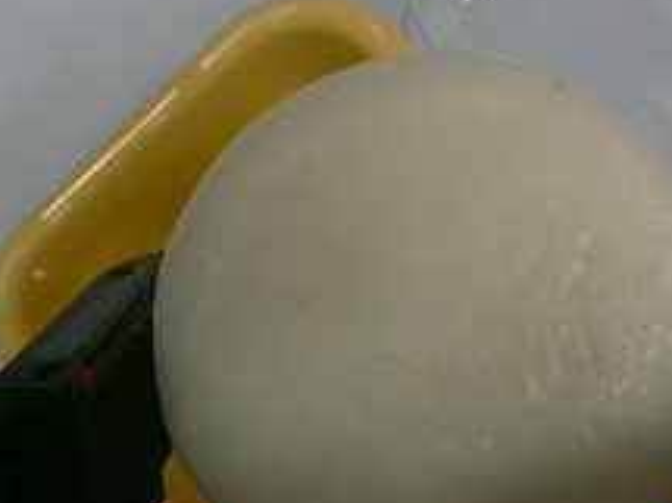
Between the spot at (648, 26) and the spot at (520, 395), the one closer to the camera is the spot at (520, 395).
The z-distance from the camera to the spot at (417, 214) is 0.07 metres.
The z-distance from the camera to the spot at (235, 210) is 0.07 metres.
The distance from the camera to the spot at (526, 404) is 0.07 metres.
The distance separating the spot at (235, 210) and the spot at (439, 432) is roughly 0.03 metres.
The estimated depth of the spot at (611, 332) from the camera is 0.07 metres.
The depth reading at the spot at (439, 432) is 0.07 metres.
